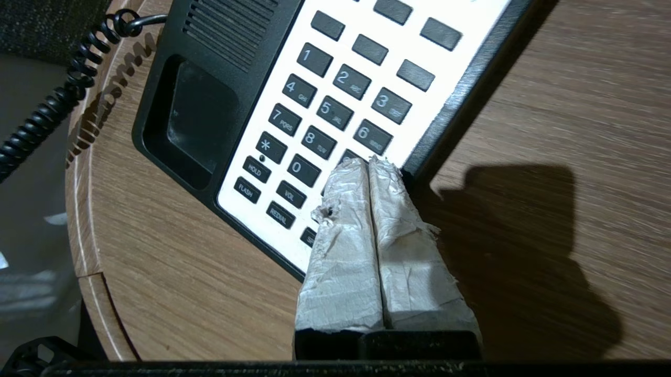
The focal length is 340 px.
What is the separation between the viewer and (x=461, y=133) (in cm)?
15.1

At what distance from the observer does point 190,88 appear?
17.6 centimetres

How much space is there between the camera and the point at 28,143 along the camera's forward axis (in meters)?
0.219

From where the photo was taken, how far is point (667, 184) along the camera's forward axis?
12.5 cm

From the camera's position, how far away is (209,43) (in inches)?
6.40

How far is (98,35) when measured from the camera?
0.684ft

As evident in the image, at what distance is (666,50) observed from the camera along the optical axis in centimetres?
12.2

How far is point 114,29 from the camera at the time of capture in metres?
0.205
